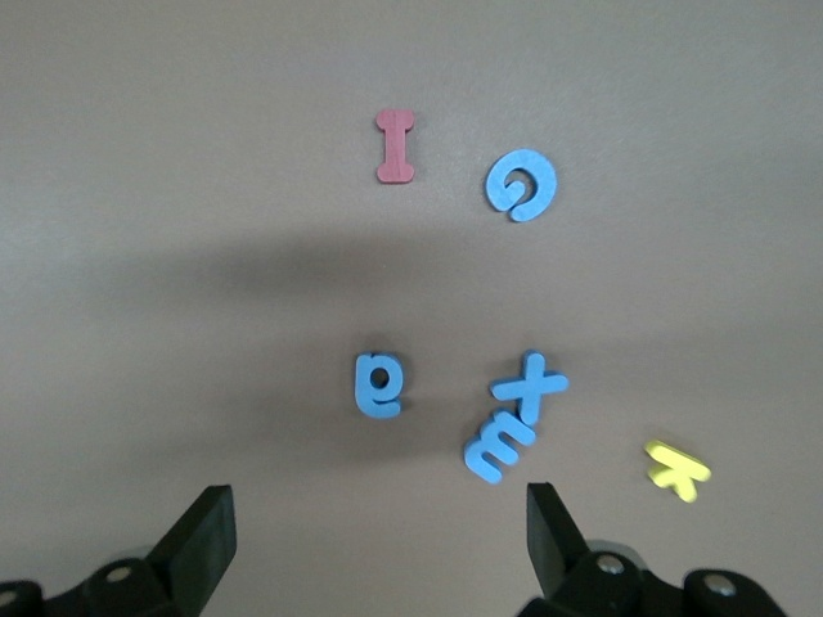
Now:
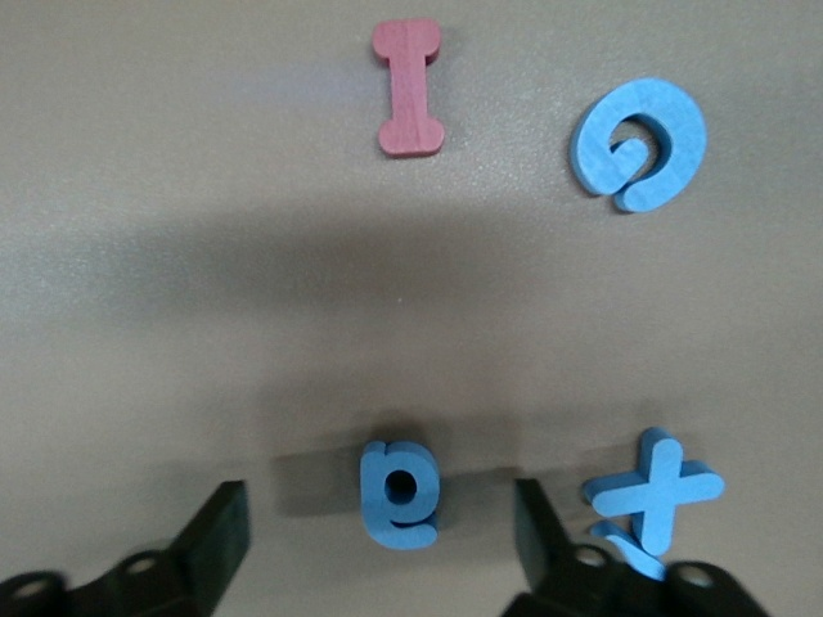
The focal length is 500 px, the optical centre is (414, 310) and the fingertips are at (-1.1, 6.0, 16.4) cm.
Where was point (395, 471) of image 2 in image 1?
[377, 368]
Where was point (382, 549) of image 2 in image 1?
[367, 418]
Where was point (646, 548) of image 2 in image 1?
[524, 420]
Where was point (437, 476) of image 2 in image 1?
[402, 372]
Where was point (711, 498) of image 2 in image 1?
[561, 390]
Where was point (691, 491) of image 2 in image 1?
[549, 386]
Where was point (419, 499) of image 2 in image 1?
[390, 386]
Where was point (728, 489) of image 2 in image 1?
[570, 384]
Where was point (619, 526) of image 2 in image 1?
[508, 406]
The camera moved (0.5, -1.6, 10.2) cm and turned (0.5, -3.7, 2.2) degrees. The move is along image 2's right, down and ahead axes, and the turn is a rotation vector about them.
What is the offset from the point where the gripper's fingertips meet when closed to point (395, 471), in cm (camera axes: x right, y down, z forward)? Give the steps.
Match in image 1: (377, 368)
Lens distortion: small
Without the rotation = (377, 368) rotated by (-0.5, 3.7, -2.2) degrees = (412, 373)
Disparity in y = 373 - 471 = -98 px
Pixels from centre = 373 - 310 = 63 px
Depth = (focal length * move down - pixels from centre * move ahead) / disparity = (500 * (-1.6) - 63 * 10.2) / (-98) = (-800 - 642.6) / (-98) = -1442.6 / (-98) = 14.7 cm
Right of the camera = (x - centre x) * depth / focal length = (395 - 414) * 14.7 / 500 = -0.6 cm
Down from the camera = (y - centre y) * depth / focal length = (471 - 310) * 14.7 / 500 = 4.7 cm
From the fingertips = (right, down, depth) - fingertips = (-0.6, 4.7, 14.7) - (-1.1, 6.0, 16.4) = (0.5, -1.3, -1.7) cm
Between the fingers? maybe
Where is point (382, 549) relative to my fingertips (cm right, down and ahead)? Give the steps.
Match in image 1: (367, 418)
Lens distortion: small
Without the rotation = (367, 418) rotated by (-0.5, 3.7, -2.2) degrees = (404, 423)
Disparity in y = 423 - 549 = -126 px
Pixels from centre = 423 - 310 = 113 px
Depth = (focal length * move down - pixels from centre * move ahead) / disparity = (500 * (-1.6) - 113 * 10.2) / (-126) = (-800 - 1152.6) / (-126) = -1952.6 / (-126) = 15.5 cm
Right of the camera = (x - centre x) * depth / focal length = (382 - 414) * 15.5 / 500 = -1.0 cm
Down from the camera = (y - centre y) * depth / focal length = (549 - 310) * 15.5 / 500 = 7.4 cm
From the fingertips = (right, down, depth) - fingertips = (-1.0, 7.4, 15.5) - (-1.1, 6.0, 16.4) = (0.1, 1.4, -0.9) cm
Between the fingers? maybe
